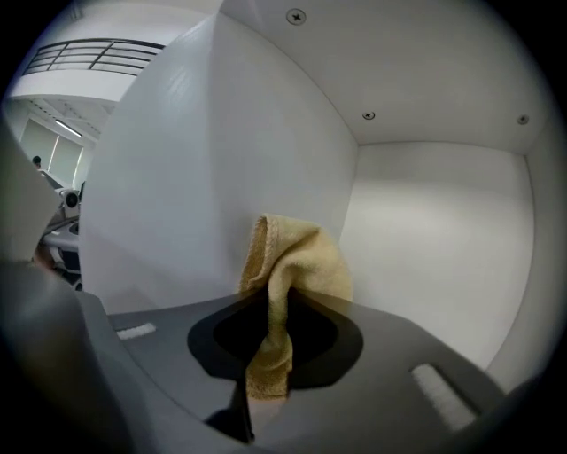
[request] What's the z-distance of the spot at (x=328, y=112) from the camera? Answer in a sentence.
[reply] Relative to the camera, the spot at (x=328, y=112) sits at a depth of 4.7 in.
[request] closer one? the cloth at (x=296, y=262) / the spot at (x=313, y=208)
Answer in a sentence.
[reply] For the cloth at (x=296, y=262) versus the spot at (x=313, y=208), closer to the camera is the cloth at (x=296, y=262).
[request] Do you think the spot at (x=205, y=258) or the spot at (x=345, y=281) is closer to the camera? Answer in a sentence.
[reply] Of the spot at (x=205, y=258) and the spot at (x=345, y=281), the lower depth value goes to the spot at (x=205, y=258).
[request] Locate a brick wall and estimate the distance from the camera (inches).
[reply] I can't find the brick wall in this picture.
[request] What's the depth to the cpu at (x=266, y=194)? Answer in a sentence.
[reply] I'd need a view that shows the cpu, and this one doesn't.
